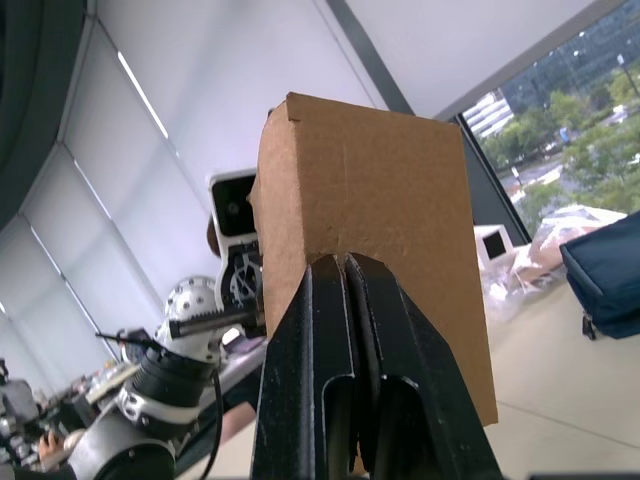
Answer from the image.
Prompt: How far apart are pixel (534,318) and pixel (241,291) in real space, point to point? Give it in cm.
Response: 44.3 centimeters.

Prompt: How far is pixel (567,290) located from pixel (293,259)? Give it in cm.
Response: 54.7 centimeters.

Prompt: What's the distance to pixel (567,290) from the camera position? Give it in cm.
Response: 52.9 centimeters.

